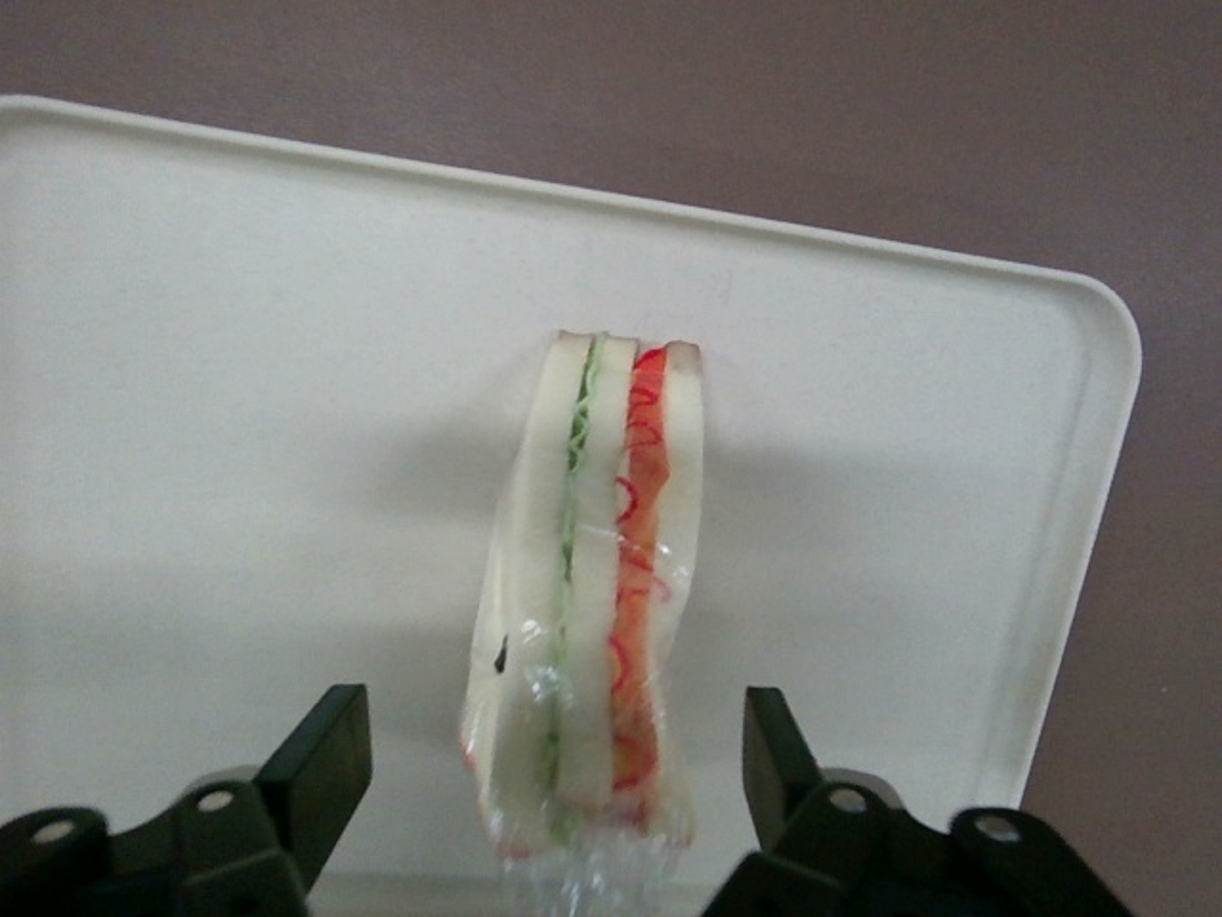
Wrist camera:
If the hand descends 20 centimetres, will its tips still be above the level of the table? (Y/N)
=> N
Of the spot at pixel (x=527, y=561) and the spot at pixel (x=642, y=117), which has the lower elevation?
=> spot at pixel (x=642, y=117)
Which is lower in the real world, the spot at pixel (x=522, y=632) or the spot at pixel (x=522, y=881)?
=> spot at pixel (x=522, y=632)
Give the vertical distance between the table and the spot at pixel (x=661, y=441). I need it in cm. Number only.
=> 5.9
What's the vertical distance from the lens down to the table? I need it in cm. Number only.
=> 24.4
